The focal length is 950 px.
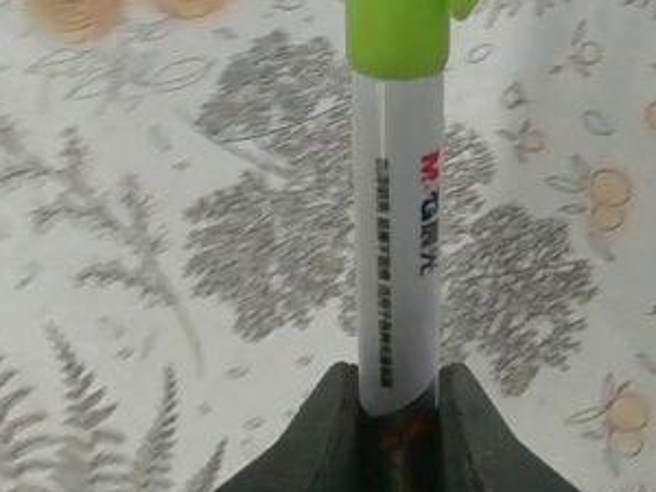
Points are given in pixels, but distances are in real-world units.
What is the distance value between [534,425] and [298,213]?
0.090 metres

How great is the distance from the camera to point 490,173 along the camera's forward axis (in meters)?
0.260

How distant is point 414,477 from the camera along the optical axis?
124 millimetres

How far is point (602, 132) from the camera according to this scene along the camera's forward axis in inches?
9.90

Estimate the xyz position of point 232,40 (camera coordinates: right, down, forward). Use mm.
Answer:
(-28, -62, 289)

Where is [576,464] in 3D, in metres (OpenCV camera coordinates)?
(0.066, 0.058, 0.246)

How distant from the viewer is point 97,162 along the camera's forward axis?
0.986 ft

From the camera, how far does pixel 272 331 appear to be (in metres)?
0.277

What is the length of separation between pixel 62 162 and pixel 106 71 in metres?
0.032

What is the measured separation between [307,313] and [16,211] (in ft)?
0.339

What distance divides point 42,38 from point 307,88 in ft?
0.303

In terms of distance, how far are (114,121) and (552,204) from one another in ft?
0.450

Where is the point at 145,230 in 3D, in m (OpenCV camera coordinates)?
(-0.055, -0.004, 0.293)

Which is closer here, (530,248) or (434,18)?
(434,18)

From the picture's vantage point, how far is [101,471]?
0.291 meters

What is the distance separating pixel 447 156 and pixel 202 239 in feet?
0.255

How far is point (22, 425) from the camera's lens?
0.990 ft

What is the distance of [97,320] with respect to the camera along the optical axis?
29.6 cm

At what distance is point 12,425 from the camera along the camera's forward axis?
0.993 ft
